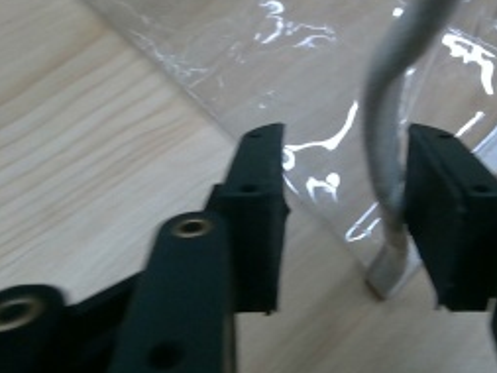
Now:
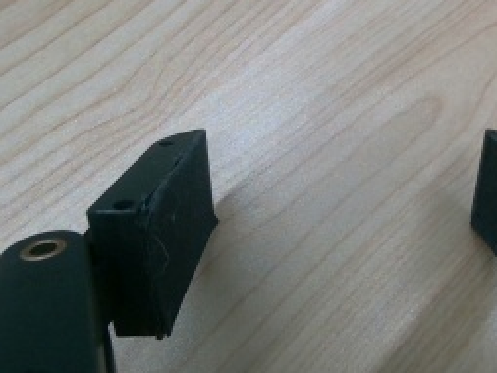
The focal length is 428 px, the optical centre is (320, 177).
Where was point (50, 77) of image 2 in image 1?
[117, 96]
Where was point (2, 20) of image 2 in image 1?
[86, 54]
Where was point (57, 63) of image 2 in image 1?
[123, 87]
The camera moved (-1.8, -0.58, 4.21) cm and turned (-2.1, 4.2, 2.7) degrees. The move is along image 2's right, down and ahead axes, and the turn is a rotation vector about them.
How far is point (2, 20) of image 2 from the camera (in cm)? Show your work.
In image 1: (86, 54)
Lens distortion: small
With the camera's turn undone = (86, 54) rotated by (2.1, -4.2, -2.7) degrees = (34, 43)
Shift in x = 34 - 2 = 32 px
Pixels from centre = 34 - 320 = -286 px
Depth = (focal length * move right - pixels from centre * move ahead) / shift = (428 * (-1.8) - (-286) * 4.21) / 32 = (-770.4 - (-1204.06)) / 32 = 433.66 / 32 = 13.6 cm
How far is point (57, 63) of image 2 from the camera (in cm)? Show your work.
In image 1: (123, 87)
Lens distortion: small
With the camera's turn undone = (123, 87) rotated by (2.1, -4.2, -2.7) degrees = (77, 77)
Shift in x = 77 - 57 = 20 px
Pixels from centre = 77 - 320 = -243 px
Depth = (focal length * move right - pixels from centre * move ahead) / shift = (428 * (-1.8) - (-243) * 4.21) / 20 = (-770.4 - (-1023.03)) / 20 = 252.63 / 20 = 12.6 cm
